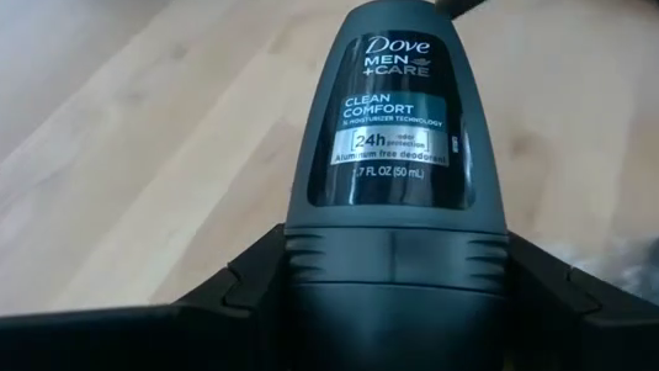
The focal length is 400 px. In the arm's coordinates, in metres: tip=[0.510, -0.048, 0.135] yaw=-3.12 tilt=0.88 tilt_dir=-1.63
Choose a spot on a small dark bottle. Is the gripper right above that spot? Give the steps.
Small dark bottle: at (389, 121)
Going straight down, the gripper lands at: (386, 231)
Error right in the image ≈ -0.006 m
Error up in the image ≈ 0.010 m
Image right, in the arm's axes = (cos(yaw), sin(yaw)) = (cos(-3.12), sin(-3.12)) = (-1.000, -0.022)
Image up, in the arm's axes = (-sin(yaw), cos(yaw)) = (0.022, -1.000)
Move = error right * image right + error up * image up = -0.006 * (-1.000, -0.022) + 0.010 * (0.022, -1.000) = (0.006, -0.010) m
New position = tip + move = (0.510, -0.048) + (0.006, -0.010) = (0.516, -0.058) m
Length of the move = sqrt(0.006^2 + (-0.010)^2) = 0.012 m
Lined up (within 0.02 m)? 0.012 < 0.02, so yes
